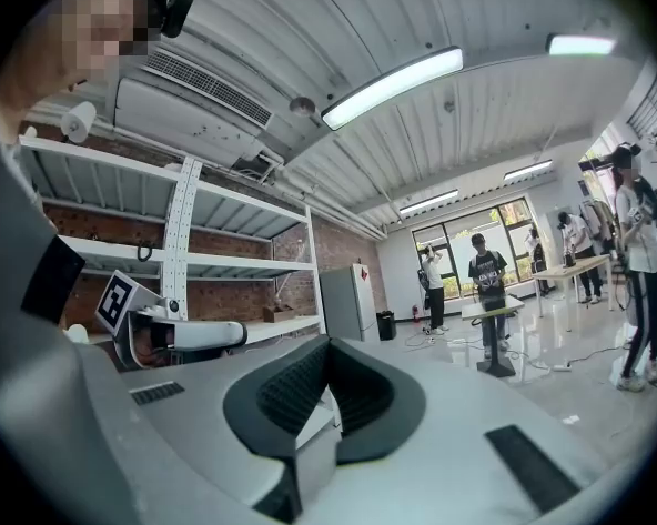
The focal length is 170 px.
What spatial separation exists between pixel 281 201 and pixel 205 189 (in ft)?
4.692

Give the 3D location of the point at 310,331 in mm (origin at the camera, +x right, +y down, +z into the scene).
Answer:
(-235, 882, 2061)

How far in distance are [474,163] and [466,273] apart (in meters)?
2.830

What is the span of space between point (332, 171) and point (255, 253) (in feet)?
5.178

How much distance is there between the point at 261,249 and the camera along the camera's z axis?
1720 mm

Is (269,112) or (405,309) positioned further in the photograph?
(405,309)

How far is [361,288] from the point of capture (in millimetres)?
2082

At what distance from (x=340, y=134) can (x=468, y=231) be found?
4352mm

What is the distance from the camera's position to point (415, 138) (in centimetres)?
168.4

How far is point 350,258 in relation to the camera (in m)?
3.362

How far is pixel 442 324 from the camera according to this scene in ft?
9.394

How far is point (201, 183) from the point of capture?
0.735 metres

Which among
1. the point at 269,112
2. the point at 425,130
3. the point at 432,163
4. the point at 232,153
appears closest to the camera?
the point at 269,112

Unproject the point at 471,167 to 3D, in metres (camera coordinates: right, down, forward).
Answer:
(2.379, -1.577, 2.026)

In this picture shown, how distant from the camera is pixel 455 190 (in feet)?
7.851

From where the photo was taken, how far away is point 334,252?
2929mm

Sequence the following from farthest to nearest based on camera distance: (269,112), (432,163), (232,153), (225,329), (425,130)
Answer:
(432,163)
(425,130)
(232,153)
(269,112)
(225,329)

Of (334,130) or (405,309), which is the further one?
(405,309)

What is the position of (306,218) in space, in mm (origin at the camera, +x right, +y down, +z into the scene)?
(-190, -386, 1419)

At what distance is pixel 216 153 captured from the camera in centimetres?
119.5

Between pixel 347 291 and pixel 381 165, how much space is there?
1892 mm

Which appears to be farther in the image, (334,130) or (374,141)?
(374,141)

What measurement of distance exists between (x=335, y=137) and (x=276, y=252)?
1.393 m
